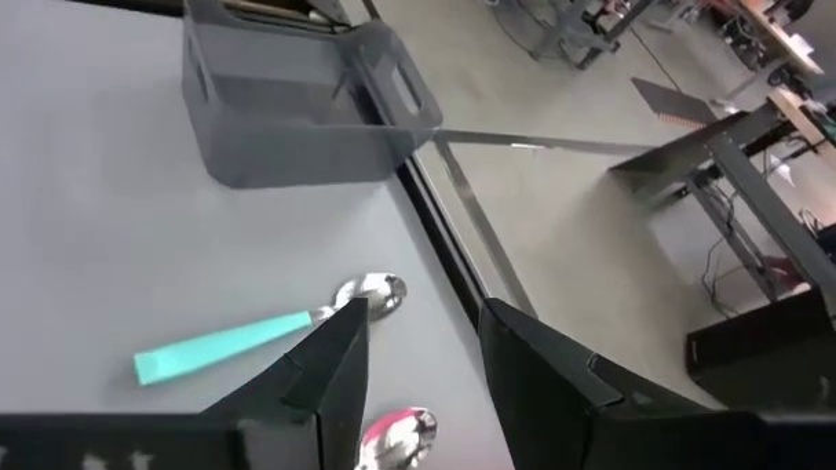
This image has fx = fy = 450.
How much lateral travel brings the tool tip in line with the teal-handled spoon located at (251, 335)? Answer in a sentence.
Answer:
Measured sideways from the fingers, the position of the teal-handled spoon located at (251, 335) is 10.2 centimeters to the left.
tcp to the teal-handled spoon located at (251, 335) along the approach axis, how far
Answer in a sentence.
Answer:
In the pointing direction, the distance still to close between the jaws and the teal-handled spoon located at (251, 335) is 15.4 centimeters.
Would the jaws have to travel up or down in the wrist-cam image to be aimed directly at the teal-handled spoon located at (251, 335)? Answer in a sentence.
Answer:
In the camera picture, the jaws need to travel toward the teal-handled spoon located at (251, 335) by going down.
